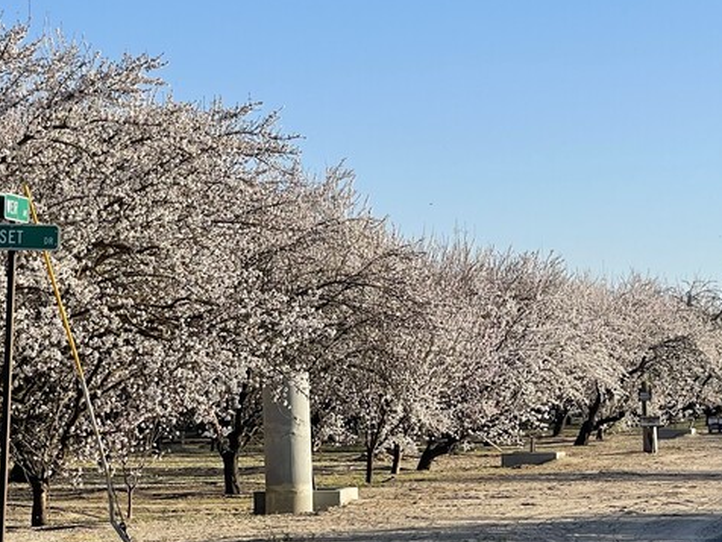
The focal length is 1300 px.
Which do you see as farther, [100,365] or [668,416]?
[668,416]

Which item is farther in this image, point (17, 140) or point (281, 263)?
point (281, 263)

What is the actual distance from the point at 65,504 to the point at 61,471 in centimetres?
572

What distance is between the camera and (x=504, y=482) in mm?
30496

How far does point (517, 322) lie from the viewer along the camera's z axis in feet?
127

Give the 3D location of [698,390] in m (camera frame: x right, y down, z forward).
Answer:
(16.95, 6.02, 65.22)

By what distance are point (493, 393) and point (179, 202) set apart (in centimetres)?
2019

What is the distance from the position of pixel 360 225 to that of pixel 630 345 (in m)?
30.3

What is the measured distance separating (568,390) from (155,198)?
27.1m

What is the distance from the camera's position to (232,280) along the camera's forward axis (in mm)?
18647

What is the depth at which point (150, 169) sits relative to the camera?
17718 mm

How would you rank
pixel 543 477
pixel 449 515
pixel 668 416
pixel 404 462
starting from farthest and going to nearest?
pixel 668 416 > pixel 404 462 > pixel 543 477 > pixel 449 515

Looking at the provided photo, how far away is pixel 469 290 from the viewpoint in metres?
38.6

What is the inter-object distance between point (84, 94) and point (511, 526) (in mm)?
8508

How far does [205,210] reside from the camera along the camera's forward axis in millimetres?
18662

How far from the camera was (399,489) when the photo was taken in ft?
93.1

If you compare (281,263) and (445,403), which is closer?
(281,263)

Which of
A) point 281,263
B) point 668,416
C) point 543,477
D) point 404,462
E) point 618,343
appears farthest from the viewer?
point 668,416

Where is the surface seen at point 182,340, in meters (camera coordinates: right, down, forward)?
(-2.49, 0.98, 18.21)

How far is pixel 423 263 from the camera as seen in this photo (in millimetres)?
34974

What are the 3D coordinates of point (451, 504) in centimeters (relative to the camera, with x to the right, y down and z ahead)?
(163, 421, 2331)

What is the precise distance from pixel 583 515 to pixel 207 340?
674cm

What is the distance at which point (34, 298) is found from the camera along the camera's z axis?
54.7 ft
